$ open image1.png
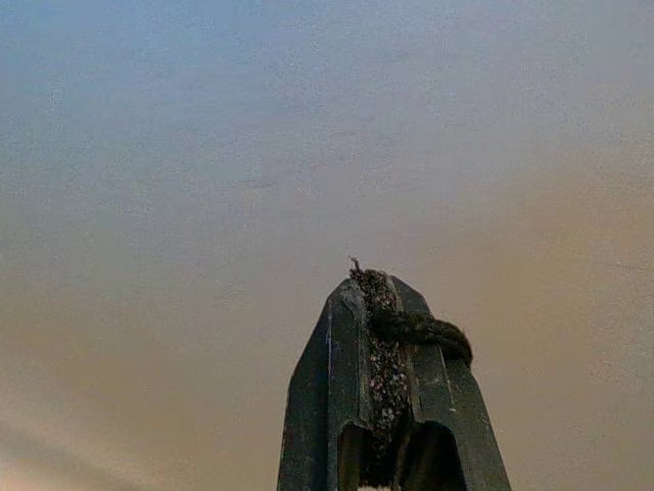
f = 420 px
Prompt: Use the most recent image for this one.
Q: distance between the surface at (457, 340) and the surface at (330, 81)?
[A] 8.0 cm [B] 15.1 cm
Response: [B] 15.1 cm

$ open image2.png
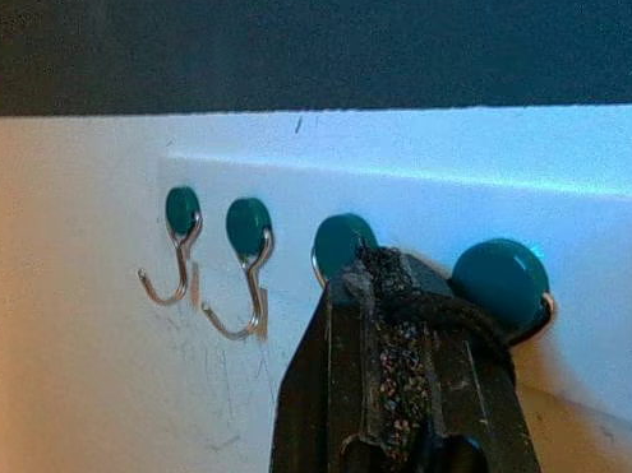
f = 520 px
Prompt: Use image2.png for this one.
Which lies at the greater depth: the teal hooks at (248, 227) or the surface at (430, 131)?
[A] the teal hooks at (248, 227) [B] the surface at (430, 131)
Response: [A] the teal hooks at (248, 227)

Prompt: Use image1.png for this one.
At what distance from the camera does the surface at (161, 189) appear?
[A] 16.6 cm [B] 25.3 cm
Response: [B] 25.3 cm

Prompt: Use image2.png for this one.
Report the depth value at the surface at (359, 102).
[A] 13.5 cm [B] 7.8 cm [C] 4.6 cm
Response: [A] 13.5 cm

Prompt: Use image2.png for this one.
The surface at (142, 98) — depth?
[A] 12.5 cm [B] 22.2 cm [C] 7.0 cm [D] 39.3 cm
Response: [B] 22.2 cm

